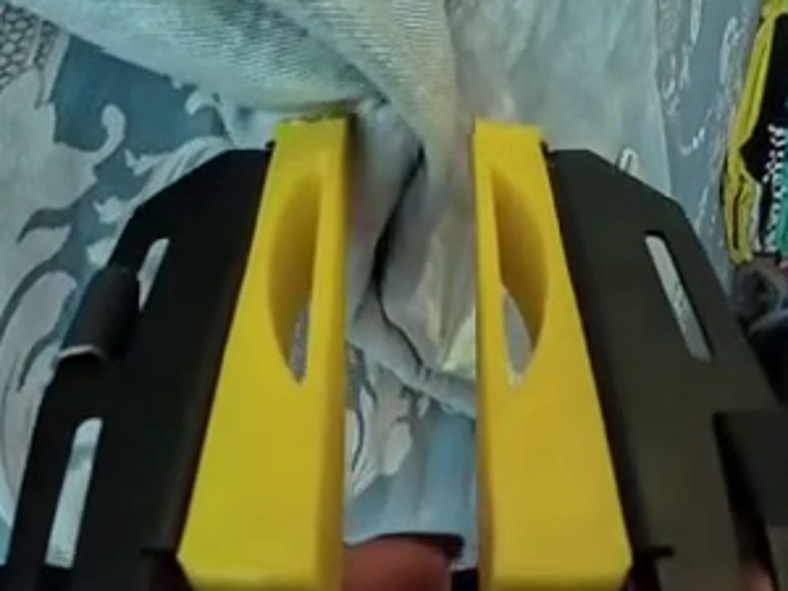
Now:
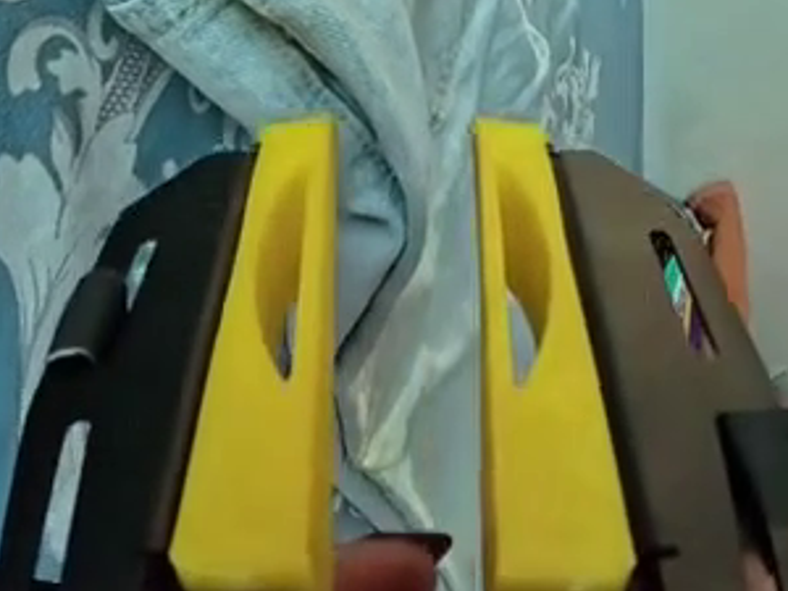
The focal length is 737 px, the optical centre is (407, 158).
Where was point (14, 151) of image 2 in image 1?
out of view
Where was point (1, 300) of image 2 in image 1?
out of view
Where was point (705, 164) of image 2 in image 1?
out of view
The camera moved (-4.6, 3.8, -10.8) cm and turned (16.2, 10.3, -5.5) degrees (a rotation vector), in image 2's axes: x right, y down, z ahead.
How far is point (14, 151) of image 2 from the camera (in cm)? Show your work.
Same point in image 1: out of view, so can't triangulate
Depth by eye ≈ 26.1 cm
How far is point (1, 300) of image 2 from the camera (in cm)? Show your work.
Same point in image 1: out of view, so can't triangulate
Depth by eye ≈ 25.9 cm
